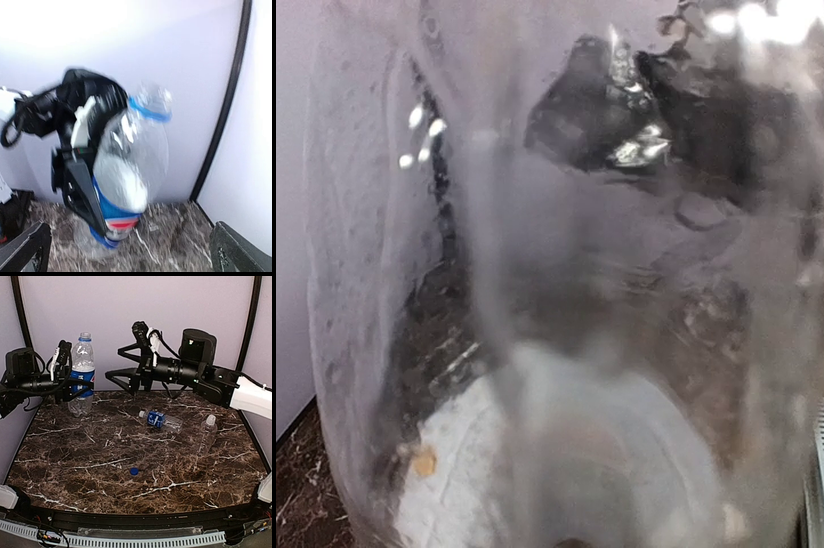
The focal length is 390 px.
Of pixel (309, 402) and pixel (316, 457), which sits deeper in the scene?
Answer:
Pixel (309, 402)
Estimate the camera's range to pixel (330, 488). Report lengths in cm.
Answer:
~43.2 cm
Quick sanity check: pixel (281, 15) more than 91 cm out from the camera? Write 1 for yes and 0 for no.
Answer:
0
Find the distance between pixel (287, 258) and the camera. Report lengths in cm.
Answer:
~52.6 cm
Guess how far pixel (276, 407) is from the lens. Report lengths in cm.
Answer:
~50.7 cm
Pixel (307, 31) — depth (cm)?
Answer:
~46.1 cm
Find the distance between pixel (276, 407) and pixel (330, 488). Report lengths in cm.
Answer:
~17.8 cm
